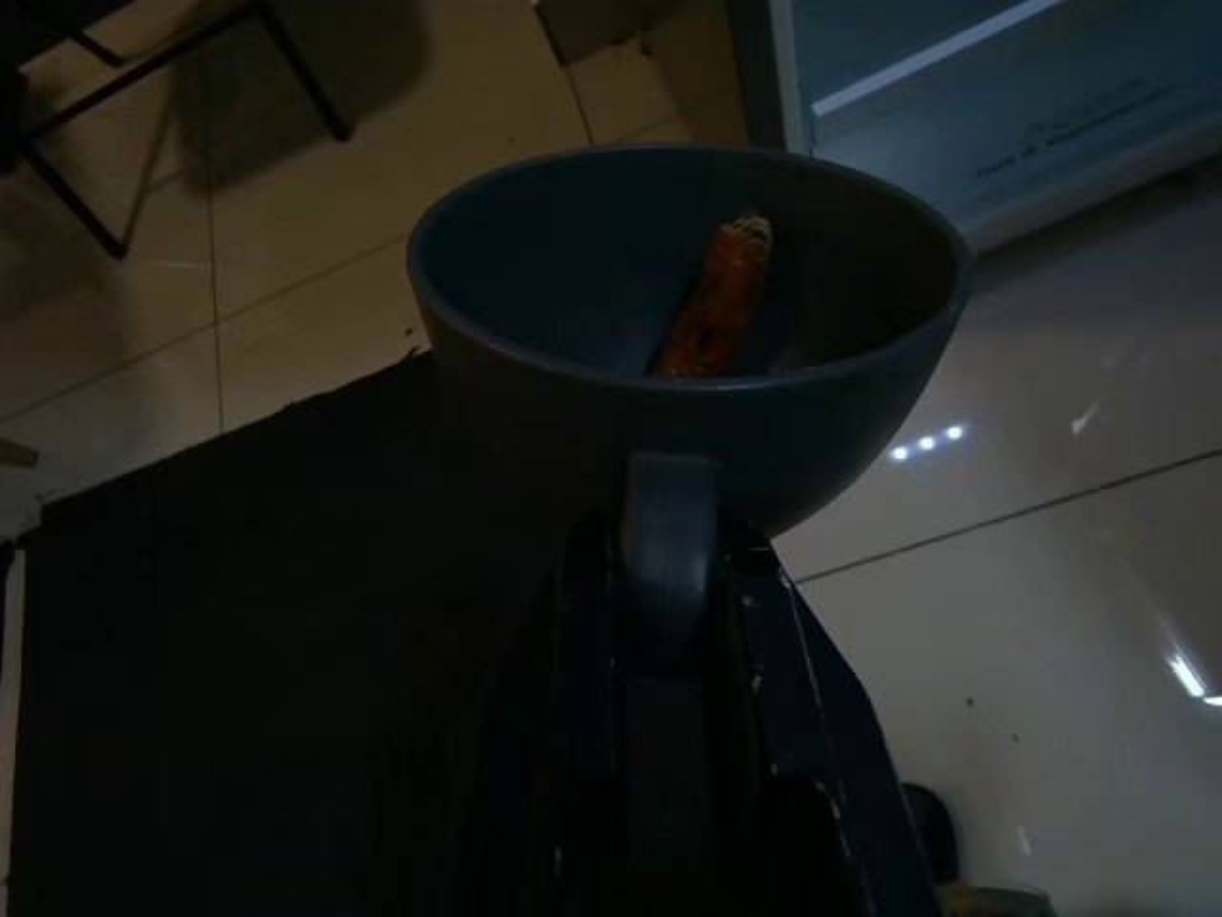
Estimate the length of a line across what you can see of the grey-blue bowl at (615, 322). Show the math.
Physical size ≈ 7.5 cm
Edge pixels: (419, 299), (937, 362)
Apparent size = √((937 − 419)² + (362 − 299)²) = 522 px
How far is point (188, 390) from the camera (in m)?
0.930
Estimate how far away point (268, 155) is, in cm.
102.5
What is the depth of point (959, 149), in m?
0.560
